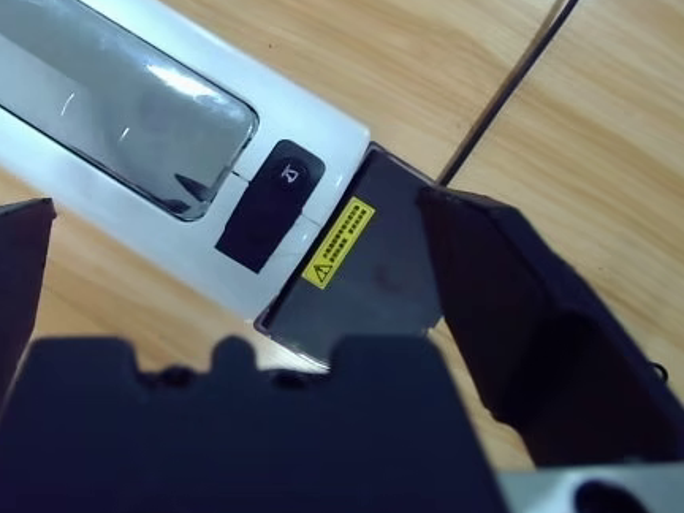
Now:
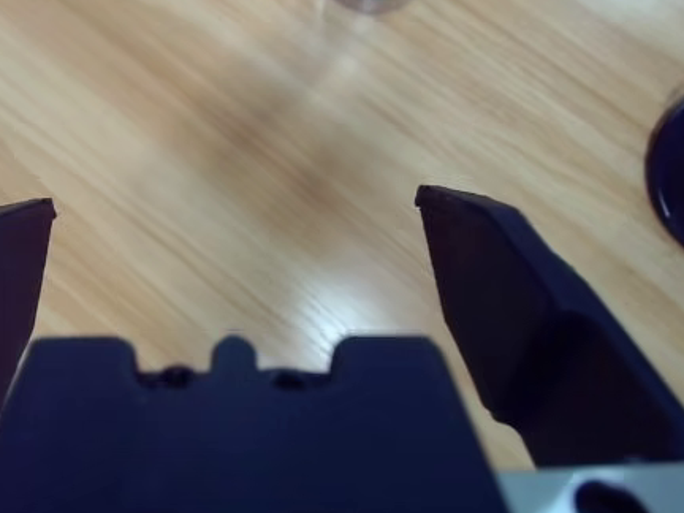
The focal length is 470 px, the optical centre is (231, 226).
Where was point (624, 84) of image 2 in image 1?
hidden
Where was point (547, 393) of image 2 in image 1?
on the gripper
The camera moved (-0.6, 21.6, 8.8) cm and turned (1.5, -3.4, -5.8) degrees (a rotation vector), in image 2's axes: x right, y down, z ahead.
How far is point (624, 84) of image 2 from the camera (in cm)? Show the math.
In image 1: hidden, so can't triangulate
Depth by eye ~ 27.6 cm
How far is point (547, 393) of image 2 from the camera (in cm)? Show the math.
In image 1: it moves with the camera, so can't triangulate
Depth by eye ~ 8.2 cm
